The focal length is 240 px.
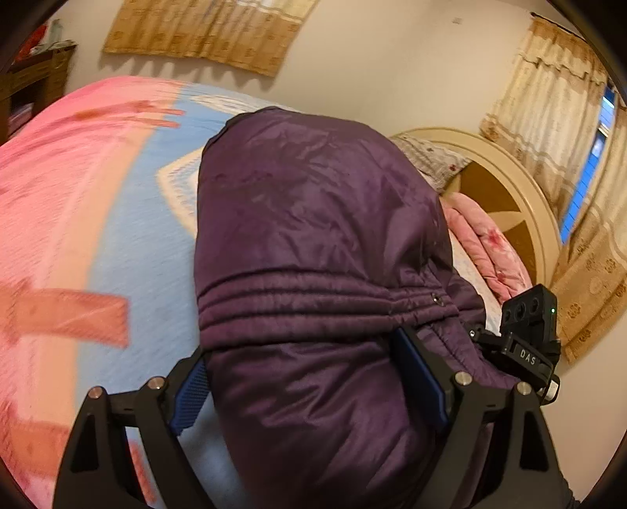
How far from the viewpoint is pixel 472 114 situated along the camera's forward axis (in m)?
0.993

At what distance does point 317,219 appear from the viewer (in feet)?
0.344

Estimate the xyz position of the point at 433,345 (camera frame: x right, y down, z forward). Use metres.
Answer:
(0.068, 0.042, 0.110)

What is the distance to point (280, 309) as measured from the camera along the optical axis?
0.087 meters

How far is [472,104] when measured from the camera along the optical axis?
3.207 ft

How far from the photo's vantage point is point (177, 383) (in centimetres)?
7.1

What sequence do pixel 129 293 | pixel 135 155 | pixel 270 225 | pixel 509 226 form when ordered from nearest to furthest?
pixel 270 225
pixel 129 293
pixel 135 155
pixel 509 226

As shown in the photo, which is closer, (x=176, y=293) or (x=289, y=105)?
(x=176, y=293)

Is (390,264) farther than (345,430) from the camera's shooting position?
Yes

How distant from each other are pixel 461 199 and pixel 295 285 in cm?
90.8

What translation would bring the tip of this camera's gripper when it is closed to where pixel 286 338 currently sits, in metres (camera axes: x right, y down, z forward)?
(-0.007, -0.009, -0.047)

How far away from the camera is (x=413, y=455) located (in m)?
0.065

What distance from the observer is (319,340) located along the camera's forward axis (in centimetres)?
8.7

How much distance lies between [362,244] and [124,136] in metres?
0.394

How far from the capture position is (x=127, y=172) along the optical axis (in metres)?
0.211

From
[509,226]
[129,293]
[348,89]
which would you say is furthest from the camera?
[348,89]

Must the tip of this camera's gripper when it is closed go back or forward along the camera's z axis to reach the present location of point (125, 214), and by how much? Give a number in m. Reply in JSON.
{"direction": "forward", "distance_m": 0.044}

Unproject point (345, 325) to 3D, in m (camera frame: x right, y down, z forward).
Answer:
(0.015, 0.023, 0.090)

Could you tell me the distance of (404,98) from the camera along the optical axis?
1430 millimetres

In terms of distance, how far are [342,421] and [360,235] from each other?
0.079 m

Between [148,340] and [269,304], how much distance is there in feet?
0.310

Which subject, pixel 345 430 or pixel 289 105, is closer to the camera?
pixel 345 430

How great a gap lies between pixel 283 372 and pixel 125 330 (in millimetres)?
110

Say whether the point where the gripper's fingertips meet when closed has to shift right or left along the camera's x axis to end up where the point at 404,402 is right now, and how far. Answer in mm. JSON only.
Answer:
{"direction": "right", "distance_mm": 41}

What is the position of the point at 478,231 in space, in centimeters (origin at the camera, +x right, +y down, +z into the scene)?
(57.8, -11.6, 64.9)

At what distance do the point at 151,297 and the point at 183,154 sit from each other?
25.0 cm

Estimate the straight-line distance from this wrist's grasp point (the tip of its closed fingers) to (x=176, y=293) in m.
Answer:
0.096
